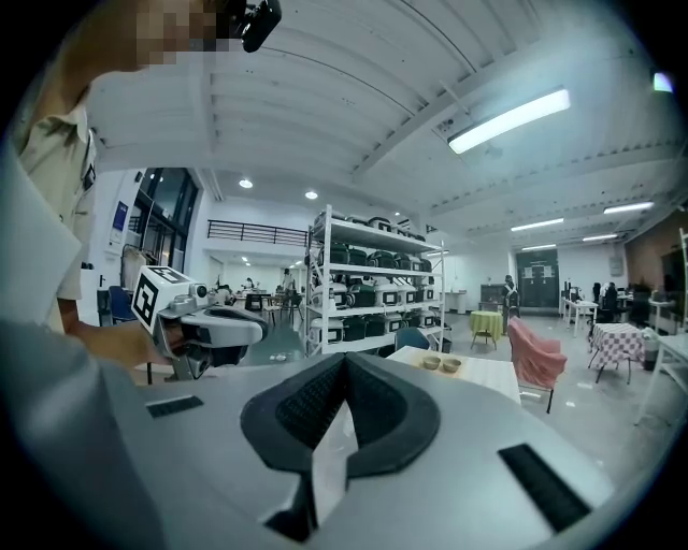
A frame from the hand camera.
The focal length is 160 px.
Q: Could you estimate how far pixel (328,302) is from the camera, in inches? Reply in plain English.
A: In this image, the depth of pixel (328,302) is roughly 57.4in.
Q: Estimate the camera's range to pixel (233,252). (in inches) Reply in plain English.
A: The depth of pixel (233,252) is 245.4in.
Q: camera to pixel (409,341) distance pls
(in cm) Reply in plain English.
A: The camera is separated from pixel (409,341) by 154.6cm.
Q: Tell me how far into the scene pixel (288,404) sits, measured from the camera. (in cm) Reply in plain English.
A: From the lens, pixel (288,404) is about 5.2cm away.
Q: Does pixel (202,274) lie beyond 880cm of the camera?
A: no
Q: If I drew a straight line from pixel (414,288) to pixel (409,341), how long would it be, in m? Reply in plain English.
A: Between pixel (414,288) and pixel (409,341), the distance is 0.776m.
